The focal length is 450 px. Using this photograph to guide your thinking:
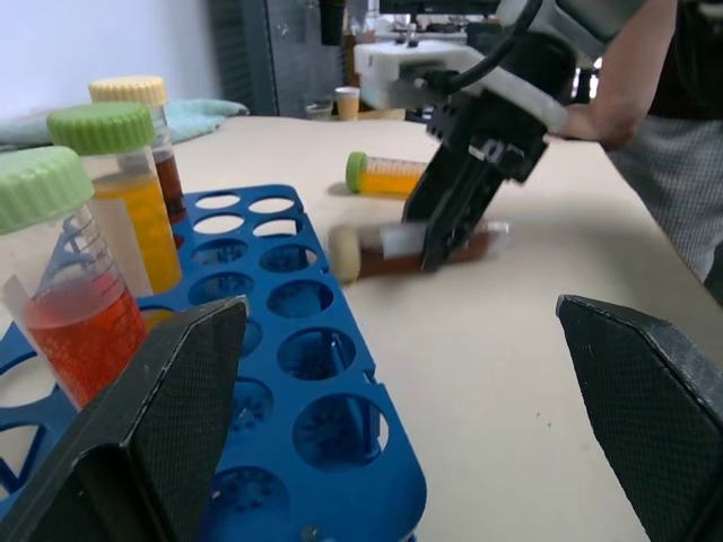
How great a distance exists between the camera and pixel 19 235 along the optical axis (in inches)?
4.29

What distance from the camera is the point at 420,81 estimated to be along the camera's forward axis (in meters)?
0.212

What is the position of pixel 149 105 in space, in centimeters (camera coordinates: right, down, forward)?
(-11.1, -9.1, 23.1)

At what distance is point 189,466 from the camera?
6.9 cm

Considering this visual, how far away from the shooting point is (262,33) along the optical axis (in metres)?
1.046

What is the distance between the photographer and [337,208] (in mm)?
373

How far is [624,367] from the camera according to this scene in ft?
0.249

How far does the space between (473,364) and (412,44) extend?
0.159 m

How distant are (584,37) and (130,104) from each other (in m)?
0.219

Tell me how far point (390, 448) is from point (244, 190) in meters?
0.226

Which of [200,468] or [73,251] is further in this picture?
[73,251]

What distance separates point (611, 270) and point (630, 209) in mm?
120

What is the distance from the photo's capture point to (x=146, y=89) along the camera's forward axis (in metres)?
0.226

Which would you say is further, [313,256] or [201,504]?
[313,256]

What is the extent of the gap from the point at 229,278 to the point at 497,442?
14.0 centimetres

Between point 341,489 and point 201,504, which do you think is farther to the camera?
point 341,489

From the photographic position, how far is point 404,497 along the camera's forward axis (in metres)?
0.114

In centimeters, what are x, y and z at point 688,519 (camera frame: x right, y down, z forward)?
(4.6, 3.4, 6.2)

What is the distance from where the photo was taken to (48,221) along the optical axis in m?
0.112

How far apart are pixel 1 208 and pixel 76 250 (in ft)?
0.063

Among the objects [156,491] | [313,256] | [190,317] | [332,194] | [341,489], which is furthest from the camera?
[332,194]

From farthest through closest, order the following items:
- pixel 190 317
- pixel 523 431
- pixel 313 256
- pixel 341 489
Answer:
pixel 313 256, pixel 523 431, pixel 341 489, pixel 190 317

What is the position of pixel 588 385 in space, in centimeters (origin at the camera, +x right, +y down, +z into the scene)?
(4.6, 2.2, 8.8)
